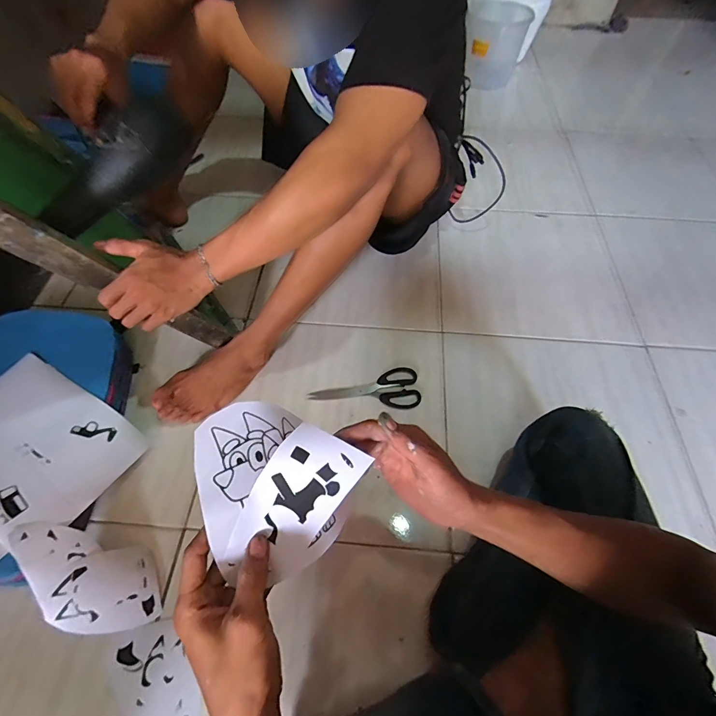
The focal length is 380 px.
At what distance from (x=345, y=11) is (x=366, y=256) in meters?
0.392

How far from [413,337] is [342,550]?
1.316 feet

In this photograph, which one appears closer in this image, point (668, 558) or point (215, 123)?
point (668, 558)

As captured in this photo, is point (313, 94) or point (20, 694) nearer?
point (20, 694)

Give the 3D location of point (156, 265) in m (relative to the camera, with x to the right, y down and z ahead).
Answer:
(-0.253, -0.116, 0.482)

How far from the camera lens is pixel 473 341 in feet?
2.440

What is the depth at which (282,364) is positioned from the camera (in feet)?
2.411

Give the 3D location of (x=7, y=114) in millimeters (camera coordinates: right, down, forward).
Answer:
(-561, -391, 615)

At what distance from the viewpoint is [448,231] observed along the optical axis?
2.965 ft

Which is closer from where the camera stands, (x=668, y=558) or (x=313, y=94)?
(x=668, y=558)

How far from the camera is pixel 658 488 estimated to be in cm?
61.2

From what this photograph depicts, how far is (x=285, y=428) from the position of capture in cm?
37.1

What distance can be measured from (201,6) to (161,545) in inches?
36.14

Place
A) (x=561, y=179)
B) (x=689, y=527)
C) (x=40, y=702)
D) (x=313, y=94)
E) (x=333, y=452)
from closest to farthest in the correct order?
(x=333, y=452)
(x=40, y=702)
(x=689, y=527)
(x=313, y=94)
(x=561, y=179)

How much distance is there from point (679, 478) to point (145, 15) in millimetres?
1129

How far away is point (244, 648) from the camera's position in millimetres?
267

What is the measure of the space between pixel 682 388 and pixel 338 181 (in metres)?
0.704

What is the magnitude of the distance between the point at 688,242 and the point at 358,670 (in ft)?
3.549

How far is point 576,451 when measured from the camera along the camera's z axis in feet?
1.549

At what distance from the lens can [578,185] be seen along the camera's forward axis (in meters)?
1.115

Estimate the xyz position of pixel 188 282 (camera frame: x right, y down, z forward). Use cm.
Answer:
(-22.2, -9.9, 50.3)

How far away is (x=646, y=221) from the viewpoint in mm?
903

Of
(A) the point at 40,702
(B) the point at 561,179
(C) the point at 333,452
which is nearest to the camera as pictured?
(C) the point at 333,452
